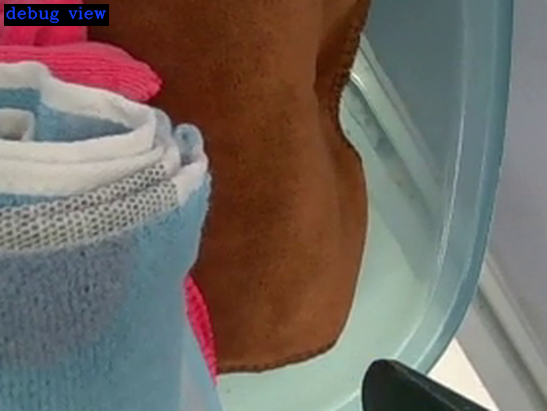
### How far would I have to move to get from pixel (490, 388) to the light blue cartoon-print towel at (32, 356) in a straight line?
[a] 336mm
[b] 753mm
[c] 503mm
a

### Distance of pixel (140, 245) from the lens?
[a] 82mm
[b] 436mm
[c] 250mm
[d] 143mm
d

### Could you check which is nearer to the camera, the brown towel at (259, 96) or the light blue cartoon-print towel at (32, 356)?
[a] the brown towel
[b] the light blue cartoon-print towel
b

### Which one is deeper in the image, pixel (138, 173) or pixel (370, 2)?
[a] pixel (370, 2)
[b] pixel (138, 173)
a

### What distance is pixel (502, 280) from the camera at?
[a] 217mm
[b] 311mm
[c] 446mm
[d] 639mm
c

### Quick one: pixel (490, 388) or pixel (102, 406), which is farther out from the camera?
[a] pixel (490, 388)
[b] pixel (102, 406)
a

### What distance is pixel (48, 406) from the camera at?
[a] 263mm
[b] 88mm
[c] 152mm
c

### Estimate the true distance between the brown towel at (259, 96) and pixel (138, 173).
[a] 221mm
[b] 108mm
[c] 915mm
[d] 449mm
b

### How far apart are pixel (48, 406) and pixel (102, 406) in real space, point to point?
11mm

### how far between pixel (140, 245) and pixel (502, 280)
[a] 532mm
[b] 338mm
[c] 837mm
b

